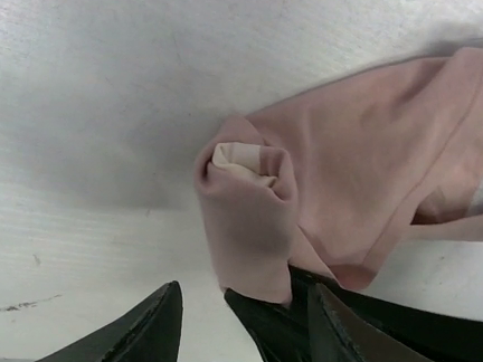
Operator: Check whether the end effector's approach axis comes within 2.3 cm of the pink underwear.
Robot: Nope
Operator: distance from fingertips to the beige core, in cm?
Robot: Roughly 4.5 cm
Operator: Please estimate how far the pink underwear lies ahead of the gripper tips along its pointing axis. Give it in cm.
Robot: Roughly 5.6 cm
